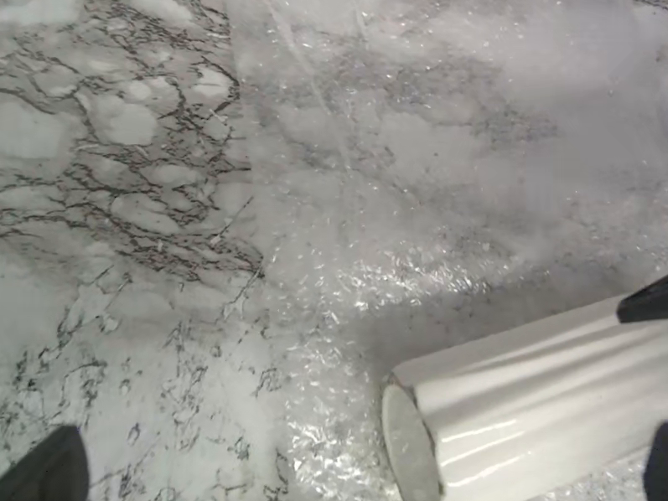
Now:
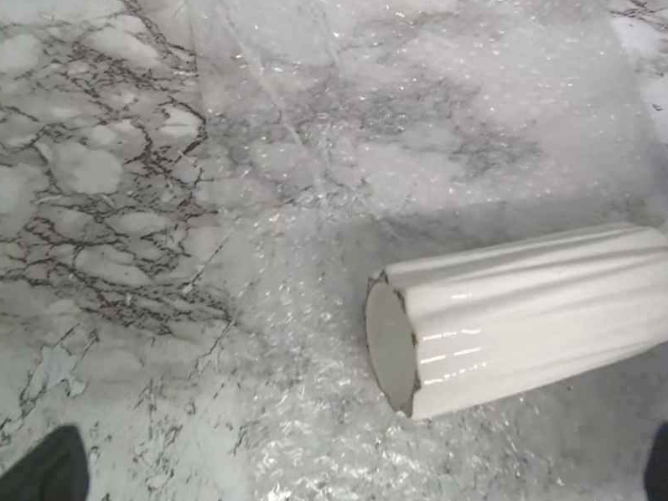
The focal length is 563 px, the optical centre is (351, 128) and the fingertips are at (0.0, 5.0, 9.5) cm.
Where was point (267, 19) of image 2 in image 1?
out of view
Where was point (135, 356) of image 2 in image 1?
[165, 299]
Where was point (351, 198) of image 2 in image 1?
[374, 164]
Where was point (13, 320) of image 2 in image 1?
[52, 258]
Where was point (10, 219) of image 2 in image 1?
[51, 163]
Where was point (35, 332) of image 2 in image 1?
[72, 270]
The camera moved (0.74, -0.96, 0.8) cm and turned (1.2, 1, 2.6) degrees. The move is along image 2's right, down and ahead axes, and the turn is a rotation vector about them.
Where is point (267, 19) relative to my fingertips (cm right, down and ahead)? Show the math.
Same point in image 1: out of view, so can't triangulate
Estimated depth ≈ 31.0 cm
Right of the camera ≈ -4.6 cm
Down from the camera ≈ -5.6 cm
Offset = (right, down, depth) - fingertips = (-4.6, -5.6, 31.0) - (0.0, 5.0, 9.5) = (-4.6, -10.6, 21.5) cm
Is that point where the fingertips would close? no
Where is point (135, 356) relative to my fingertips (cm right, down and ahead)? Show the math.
Same point in image 1: (165, 299)
Lens distortion: small, but non-square pixels can throw off triangulation
Estimated depth ≈ 22.3 cm
Right of the camera ≈ -8.6 cm
Down from the camera ≈ 8.5 cm
Offset = (right, down, depth) - fingertips = (-8.6, 8.5, 22.3) - (0.0, 5.0, 9.5) = (-8.6, 3.5, 12.8) cm
Is that point where the fingertips would close? no
